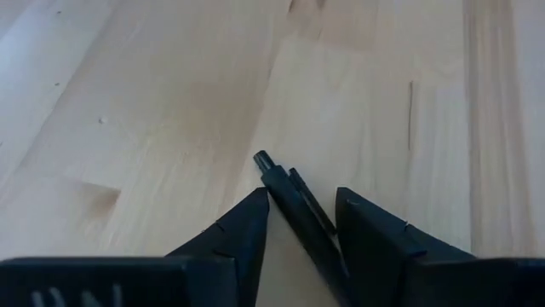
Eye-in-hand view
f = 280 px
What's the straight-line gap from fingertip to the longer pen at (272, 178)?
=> 0.6 in
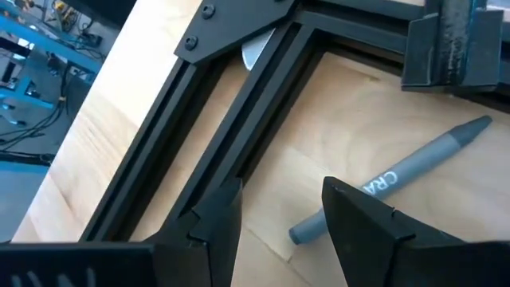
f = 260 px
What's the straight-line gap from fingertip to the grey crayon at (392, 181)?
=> 1.8 in
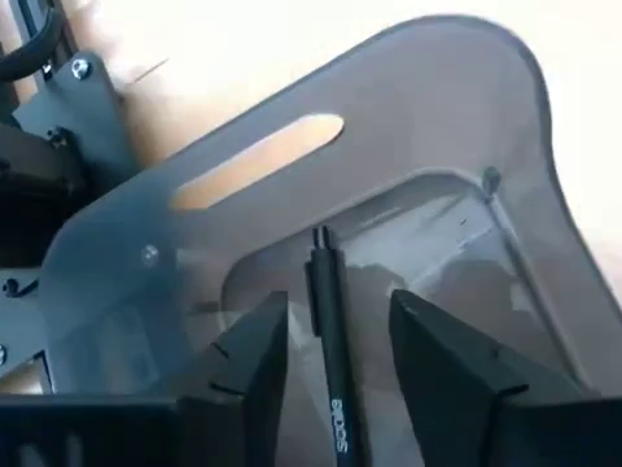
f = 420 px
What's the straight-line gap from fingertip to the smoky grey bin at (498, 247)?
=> 3.1 in
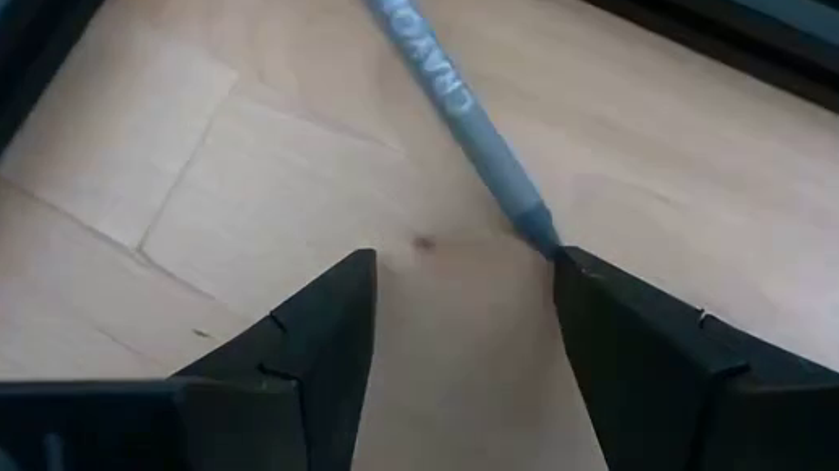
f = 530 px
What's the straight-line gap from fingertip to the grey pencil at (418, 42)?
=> 2.1 in
